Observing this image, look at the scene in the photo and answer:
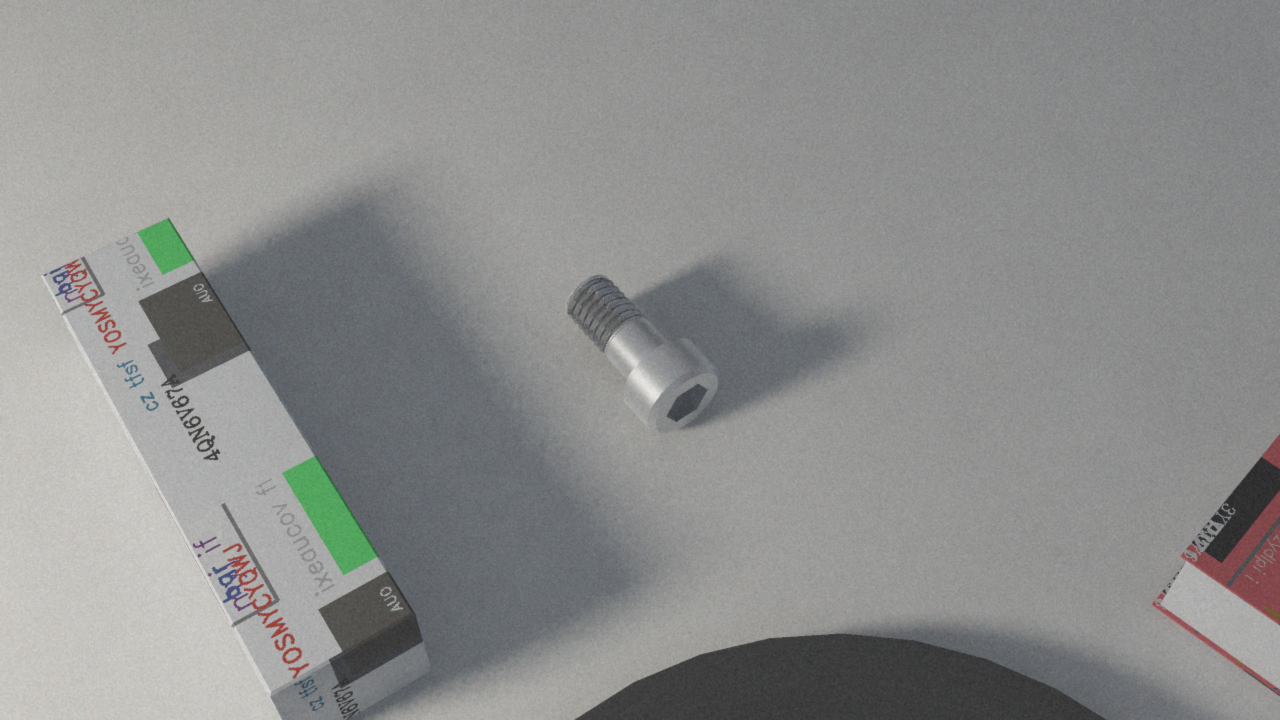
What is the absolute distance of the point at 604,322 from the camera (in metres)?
0.54

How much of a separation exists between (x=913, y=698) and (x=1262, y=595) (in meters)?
0.11

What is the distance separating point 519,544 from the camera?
516 mm

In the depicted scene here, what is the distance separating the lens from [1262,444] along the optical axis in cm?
53.6

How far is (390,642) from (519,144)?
23.1 centimetres

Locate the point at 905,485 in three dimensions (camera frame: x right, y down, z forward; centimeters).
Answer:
(9.0, 4.2, 52.8)

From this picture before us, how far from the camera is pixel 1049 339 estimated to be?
56.2cm

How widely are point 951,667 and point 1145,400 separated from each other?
0.14 metres

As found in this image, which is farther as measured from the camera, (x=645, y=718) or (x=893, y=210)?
(x=893, y=210)

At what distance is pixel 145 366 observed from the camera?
50.7 centimetres

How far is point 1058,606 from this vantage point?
502 millimetres

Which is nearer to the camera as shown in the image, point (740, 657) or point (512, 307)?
point (740, 657)

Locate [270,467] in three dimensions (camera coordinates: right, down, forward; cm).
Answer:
(-11.5, 3.3, 48.5)

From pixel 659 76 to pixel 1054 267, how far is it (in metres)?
0.18

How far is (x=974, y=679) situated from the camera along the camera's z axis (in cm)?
47.3

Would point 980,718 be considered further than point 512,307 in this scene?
No

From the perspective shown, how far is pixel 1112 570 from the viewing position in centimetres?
50.9
